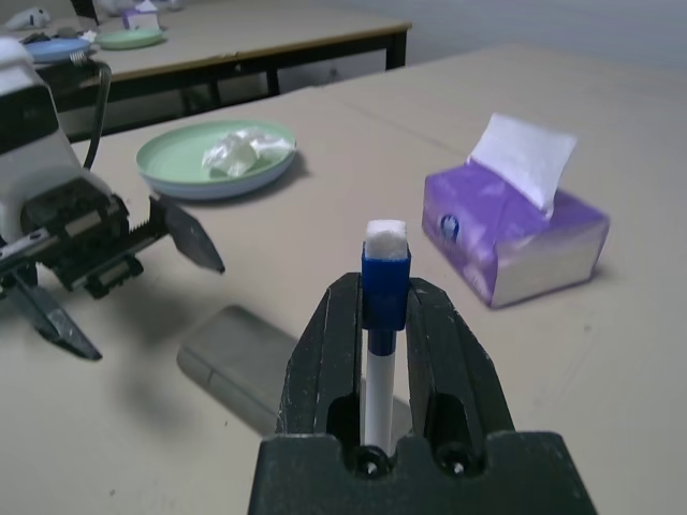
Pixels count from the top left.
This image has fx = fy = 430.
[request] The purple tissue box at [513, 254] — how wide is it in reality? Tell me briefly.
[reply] I'd say 3.5 in.
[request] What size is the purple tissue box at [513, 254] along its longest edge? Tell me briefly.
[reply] around 5.8 in
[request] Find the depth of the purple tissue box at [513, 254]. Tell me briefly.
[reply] Somewhere near 12.3 in.
